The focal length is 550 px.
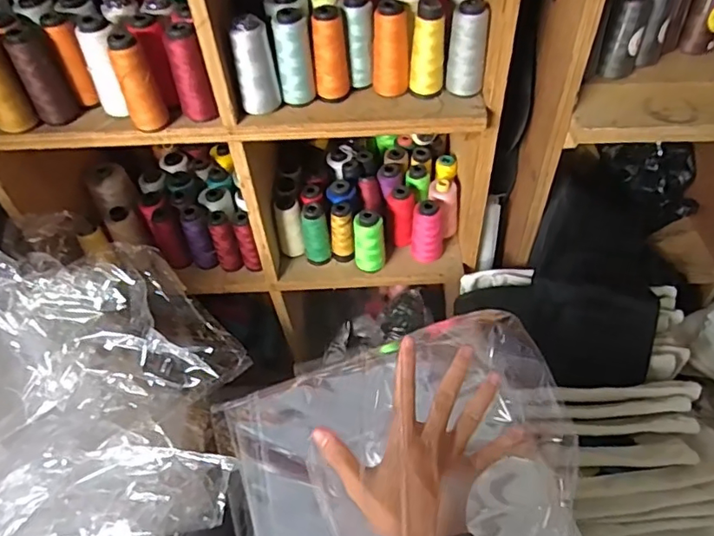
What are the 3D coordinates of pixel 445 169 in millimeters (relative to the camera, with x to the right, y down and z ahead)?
(155, -172, 948)

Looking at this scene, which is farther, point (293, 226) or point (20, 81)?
point (293, 226)

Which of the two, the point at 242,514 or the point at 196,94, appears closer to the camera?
the point at 242,514

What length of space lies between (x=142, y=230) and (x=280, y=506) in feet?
1.848

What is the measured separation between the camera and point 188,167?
3.186 ft

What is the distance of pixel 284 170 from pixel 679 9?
2.100ft

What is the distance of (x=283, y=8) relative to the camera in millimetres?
651

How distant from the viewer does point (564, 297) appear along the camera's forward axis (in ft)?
2.571

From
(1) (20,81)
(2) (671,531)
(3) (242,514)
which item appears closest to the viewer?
(3) (242,514)

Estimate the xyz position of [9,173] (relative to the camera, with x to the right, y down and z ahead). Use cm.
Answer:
(-54.9, -14.9, 88.8)

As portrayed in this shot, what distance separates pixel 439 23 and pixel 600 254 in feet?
1.410

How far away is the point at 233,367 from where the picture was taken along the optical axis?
2.254ft

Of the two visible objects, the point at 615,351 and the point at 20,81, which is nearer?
the point at 20,81

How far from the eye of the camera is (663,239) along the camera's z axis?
953mm

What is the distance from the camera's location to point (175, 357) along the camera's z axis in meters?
0.662

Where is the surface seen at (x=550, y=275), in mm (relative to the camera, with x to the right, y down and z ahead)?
(290, 11, 808)

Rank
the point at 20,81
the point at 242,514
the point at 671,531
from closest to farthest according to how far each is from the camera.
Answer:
1. the point at 242,514
2. the point at 20,81
3. the point at 671,531

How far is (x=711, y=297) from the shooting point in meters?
0.934

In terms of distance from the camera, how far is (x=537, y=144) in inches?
30.76

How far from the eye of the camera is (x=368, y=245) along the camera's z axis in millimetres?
888

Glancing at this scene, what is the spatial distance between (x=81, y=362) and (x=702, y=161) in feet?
3.351

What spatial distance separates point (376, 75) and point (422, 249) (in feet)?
1.037

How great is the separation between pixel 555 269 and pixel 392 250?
280 mm
